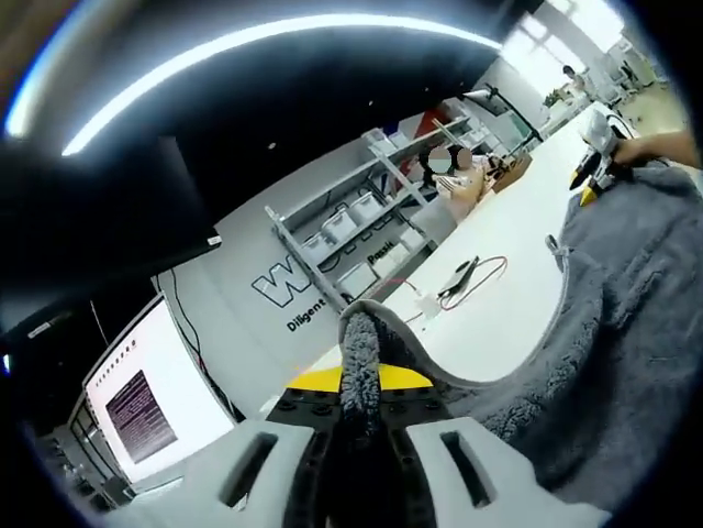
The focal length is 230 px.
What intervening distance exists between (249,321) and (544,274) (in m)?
2.57

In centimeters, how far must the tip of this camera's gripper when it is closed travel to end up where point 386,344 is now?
2.2

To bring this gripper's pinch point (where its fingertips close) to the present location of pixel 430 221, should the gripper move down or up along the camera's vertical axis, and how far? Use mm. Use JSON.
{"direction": "up", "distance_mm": 412}

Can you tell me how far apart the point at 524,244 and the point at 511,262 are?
66 mm

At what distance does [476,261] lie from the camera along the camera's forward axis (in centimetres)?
60.7

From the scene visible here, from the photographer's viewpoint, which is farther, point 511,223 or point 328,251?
point 328,251

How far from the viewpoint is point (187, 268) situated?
7.111ft

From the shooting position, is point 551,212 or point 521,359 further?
point 551,212

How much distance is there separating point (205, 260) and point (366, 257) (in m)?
1.95

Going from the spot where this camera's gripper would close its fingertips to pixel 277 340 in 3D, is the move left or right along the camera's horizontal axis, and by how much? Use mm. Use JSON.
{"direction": "left", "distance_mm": 874}

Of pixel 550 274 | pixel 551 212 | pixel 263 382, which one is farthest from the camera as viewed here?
pixel 263 382

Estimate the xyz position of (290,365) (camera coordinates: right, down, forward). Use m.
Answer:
(-0.729, 1.101, 2.313)

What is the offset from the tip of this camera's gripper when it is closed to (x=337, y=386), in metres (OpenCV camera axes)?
(-0.005, 0.000, -0.037)

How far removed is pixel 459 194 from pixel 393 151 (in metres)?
1.65

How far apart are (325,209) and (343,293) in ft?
3.39

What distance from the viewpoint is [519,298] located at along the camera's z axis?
12.57 inches

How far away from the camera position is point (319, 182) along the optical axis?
2.91 meters

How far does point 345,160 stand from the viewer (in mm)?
3098

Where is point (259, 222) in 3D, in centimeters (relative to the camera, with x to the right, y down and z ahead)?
(-118.4, -51.5, 263.3)

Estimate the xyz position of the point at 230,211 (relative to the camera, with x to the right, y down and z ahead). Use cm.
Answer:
(-162.6, -68.2, 261.5)

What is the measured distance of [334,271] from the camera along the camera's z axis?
2.72 m

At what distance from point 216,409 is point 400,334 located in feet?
0.82

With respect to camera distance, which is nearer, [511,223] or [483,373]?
[483,373]

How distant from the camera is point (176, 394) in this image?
200 millimetres

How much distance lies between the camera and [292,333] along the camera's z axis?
245.9 centimetres

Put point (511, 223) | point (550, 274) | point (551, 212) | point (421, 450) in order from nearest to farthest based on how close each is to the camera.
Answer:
point (421, 450), point (550, 274), point (551, 212), point (511, 223)

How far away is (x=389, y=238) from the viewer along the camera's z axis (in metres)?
2.98
